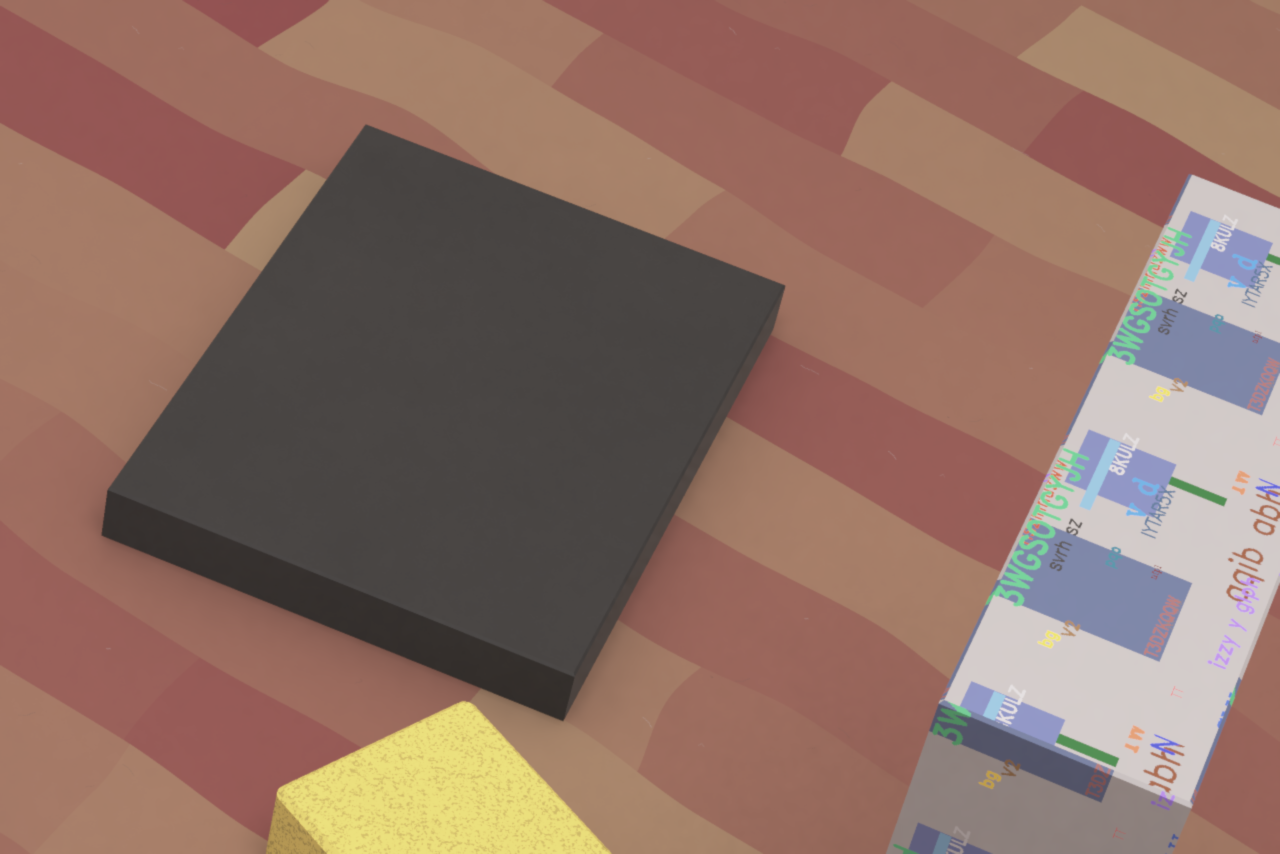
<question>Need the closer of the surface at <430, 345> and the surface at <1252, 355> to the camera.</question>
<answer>the surface at <1252, 355></answer>
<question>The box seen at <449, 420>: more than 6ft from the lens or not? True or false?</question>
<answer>false</answer>
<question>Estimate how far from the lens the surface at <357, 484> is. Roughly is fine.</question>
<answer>4ft</answer>
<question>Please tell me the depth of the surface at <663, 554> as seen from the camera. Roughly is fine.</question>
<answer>4ft</answer>
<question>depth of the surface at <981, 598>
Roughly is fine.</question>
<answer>4ft</answer>
